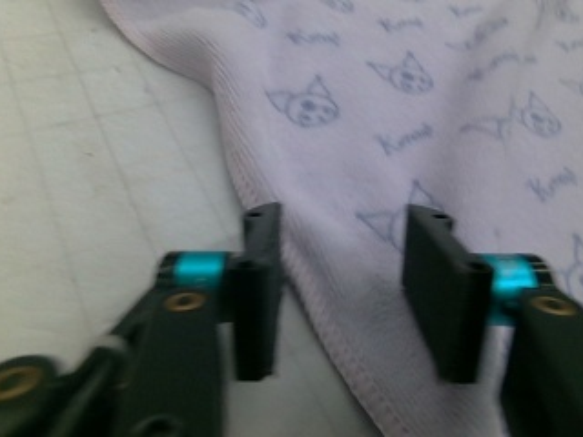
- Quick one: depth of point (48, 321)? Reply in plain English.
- Close to 9.5 centimeters.
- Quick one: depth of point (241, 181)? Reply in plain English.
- Close to 11.1 centimeters.
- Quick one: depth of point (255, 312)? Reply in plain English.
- Close to 7.2 centimeters.
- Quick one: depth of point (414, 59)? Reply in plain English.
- Close to 18.1 centimeters.
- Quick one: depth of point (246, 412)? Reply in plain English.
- Close to 9.1 centimeters.
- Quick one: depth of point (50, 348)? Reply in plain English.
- Close to 9.2 centimeters.
